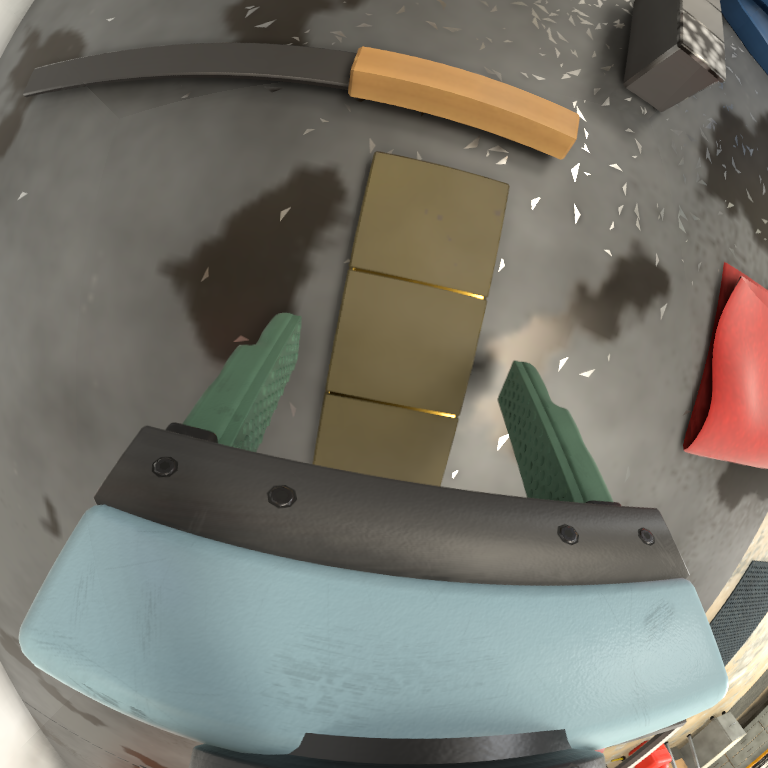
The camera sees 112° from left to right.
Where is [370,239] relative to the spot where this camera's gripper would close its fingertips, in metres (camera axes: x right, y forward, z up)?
(-0.014, 0.003, 0.050)

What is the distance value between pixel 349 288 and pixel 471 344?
57 mm

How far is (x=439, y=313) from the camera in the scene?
0.16m

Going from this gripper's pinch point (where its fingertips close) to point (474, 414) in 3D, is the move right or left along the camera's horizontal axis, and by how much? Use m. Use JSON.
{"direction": "right", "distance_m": 0.034}

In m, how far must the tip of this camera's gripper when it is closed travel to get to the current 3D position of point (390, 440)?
0.04

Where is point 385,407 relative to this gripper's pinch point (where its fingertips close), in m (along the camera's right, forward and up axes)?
(-0.008, 0.018, -0.020)

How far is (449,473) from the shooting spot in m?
0.19

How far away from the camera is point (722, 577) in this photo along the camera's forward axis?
222 millimetres

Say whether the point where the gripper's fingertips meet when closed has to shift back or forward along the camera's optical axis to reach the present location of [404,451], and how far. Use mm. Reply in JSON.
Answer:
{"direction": "forward", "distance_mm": 22}

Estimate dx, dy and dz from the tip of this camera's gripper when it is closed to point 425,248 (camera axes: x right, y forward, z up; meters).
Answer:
(0.009, 0.004, 0.047)

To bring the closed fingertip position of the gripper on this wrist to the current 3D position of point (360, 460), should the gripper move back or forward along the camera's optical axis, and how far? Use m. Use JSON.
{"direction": "forward", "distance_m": 0.023}

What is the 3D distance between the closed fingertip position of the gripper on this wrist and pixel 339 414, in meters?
0.04

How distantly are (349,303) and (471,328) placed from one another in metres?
0.05

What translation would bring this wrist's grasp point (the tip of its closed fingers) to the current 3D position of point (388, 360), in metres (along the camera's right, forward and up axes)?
(-0.006, 0.013, 0.000)

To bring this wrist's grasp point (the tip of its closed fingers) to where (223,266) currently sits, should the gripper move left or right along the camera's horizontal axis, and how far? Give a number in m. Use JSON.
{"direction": "left", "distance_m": 0.081}

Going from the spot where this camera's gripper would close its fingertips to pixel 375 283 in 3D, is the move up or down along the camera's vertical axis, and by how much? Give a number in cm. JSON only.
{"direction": "up", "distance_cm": 3.2}

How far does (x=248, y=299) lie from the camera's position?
0.17m

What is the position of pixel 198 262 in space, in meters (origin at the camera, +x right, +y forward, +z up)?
(-0.086, 0.162, 0.056)

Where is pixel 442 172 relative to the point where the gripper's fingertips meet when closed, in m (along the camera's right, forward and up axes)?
(0.017, -0.003, 0.080)

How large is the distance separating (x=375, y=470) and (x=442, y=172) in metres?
0.14
